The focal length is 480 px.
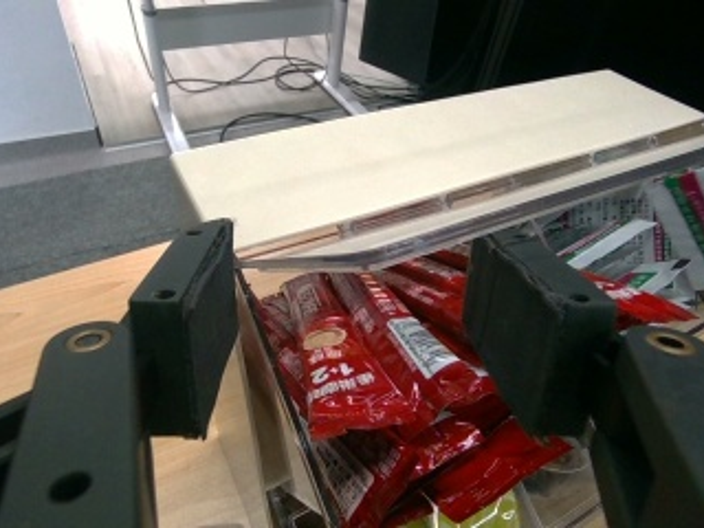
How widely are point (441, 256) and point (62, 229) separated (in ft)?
4.637

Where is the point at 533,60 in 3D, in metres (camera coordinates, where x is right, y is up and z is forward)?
(0.552, 0.623, 1.489)

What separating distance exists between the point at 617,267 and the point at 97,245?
1.365 m

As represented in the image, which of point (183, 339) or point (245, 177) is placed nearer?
point (183, 339)

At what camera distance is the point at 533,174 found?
0.688 feet

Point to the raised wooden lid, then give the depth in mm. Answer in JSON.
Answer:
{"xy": [438, 155], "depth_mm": 204}

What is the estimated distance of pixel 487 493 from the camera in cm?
14.1

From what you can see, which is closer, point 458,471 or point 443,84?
point 458,471

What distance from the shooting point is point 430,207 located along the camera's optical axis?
7.33 inches

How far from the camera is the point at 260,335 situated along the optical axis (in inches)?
6.03

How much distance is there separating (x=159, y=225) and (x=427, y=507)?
139.7 cm

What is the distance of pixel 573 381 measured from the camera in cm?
8.2

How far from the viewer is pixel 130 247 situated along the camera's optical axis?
1.311 m

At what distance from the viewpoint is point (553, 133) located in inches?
8.99

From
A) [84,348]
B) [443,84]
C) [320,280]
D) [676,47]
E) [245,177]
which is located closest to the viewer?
[84,348]

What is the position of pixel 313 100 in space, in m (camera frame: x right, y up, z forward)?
(-0.171, 0.717, 2.073)

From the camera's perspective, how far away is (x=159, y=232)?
4.494 feet

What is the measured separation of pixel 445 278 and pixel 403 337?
2.08 inches

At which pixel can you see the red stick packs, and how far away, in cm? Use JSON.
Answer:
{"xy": [355, 364], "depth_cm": 14.4}
